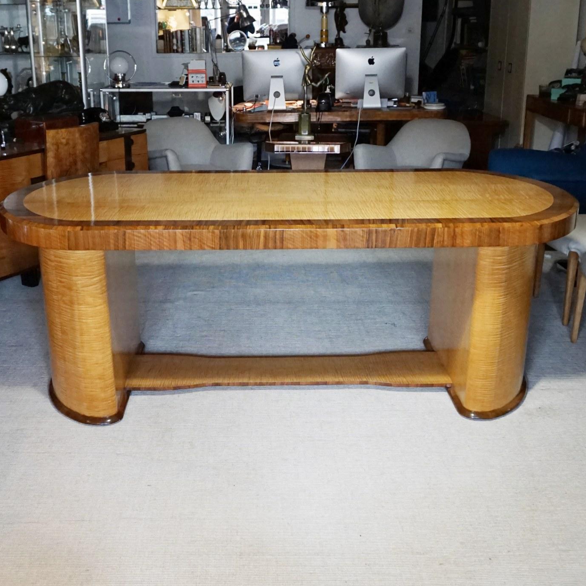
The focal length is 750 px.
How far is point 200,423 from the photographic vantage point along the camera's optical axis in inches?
103

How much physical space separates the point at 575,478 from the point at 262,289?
2018 mm

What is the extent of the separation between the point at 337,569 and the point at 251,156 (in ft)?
11.3

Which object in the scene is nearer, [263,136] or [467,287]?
[467,287]

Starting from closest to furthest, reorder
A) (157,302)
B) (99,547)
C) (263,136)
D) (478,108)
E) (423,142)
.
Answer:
(99,547) → (157,302) → (423,142) → (263,136) → (478,108)

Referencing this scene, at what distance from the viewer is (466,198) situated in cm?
263

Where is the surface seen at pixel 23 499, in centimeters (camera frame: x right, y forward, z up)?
(-79, 219, -60)

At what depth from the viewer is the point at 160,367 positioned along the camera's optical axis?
2893 millimetres

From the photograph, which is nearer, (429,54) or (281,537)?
(281,537)

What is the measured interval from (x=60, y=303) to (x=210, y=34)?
6805 mm

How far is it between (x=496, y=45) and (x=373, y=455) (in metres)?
6.36

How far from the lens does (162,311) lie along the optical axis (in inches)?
143

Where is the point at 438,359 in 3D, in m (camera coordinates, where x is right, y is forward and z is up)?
(0.58, 2.97, -0.26)

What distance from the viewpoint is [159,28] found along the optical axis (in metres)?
8.68

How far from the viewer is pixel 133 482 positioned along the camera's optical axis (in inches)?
89.3

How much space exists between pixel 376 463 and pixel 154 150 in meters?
3.21

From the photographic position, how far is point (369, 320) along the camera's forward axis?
3521 mm

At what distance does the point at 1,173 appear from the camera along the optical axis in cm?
378

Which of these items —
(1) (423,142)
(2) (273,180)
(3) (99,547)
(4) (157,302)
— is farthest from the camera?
(1) (423,142)

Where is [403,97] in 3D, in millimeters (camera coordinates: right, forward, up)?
(919, 6238, 1627)

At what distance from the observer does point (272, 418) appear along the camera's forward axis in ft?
8.73

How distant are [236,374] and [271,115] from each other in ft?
9.84
